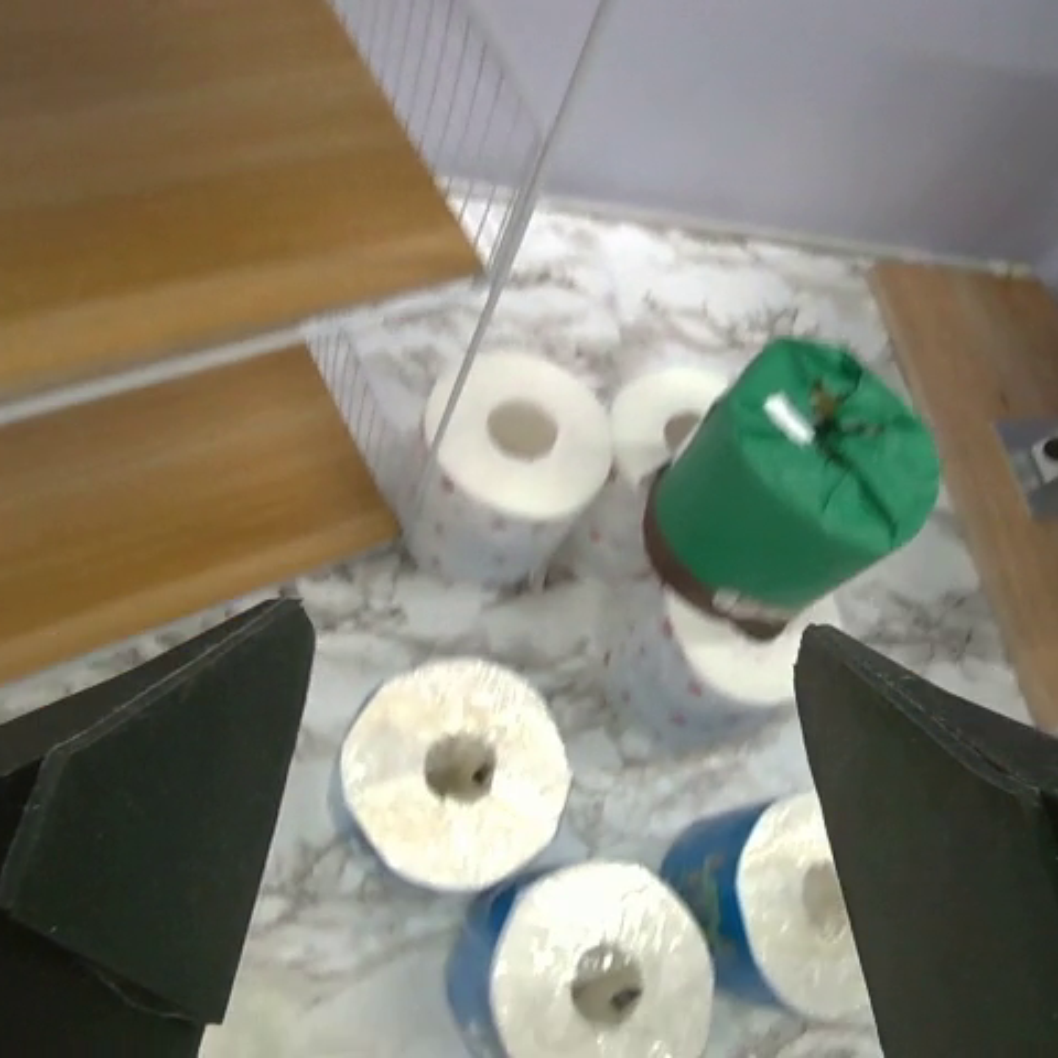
To set a sponge in the same half of the image as the wooden board at [36, 541], should the robot put it in the left or right half?
left
Once the picture is given a quarter turn to the left, is the green-wrapped paper towel roll at [805, 474] positioned lower or higher than the white roll at [527, 446]?
higher
A person stands opposite the camera, facing it. Is 'reach left from the white roll at [527, 446]' the right advice for getting the green-wrapped paper towel roll at [805, 474]?
yes
Splitting the image down the middle, would the left piece hold less or more of the wooden board at [36, 541] than the right piece?
more
